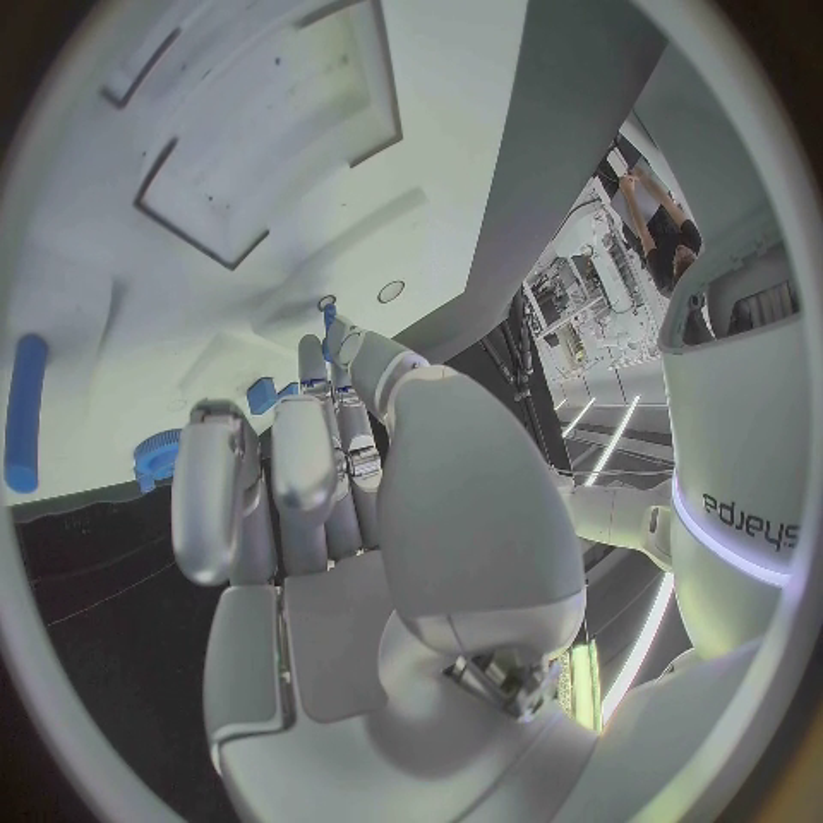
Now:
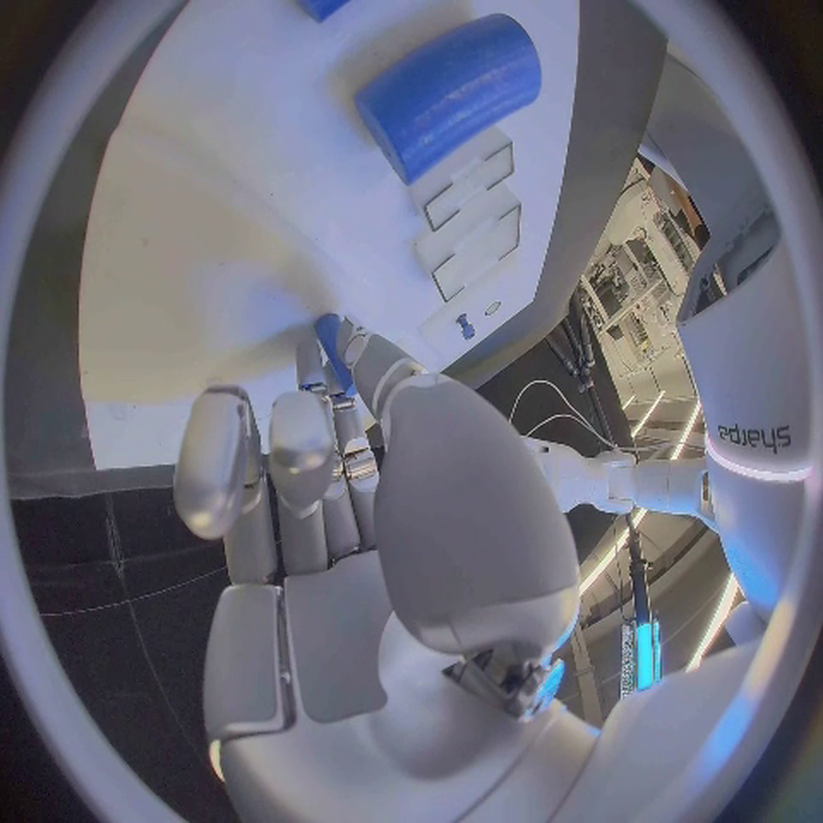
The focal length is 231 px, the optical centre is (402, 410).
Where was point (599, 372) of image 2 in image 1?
[536, 381]
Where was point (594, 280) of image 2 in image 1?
[535, 288]
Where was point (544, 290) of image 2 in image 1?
[480, 280]
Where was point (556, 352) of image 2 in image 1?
[492, 356]
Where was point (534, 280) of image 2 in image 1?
[464, 259]
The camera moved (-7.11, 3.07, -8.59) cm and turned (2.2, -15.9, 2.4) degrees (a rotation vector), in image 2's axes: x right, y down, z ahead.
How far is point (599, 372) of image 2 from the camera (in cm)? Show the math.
Match in image 1: (536, 381)
Lens distortion: too large to triangulate
Depth ≈ 111.5 cm
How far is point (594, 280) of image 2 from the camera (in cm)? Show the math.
Match in image 1: (535, 288)
Lens distortion: too large to triangulate
Depth ≈ 216.9 cm
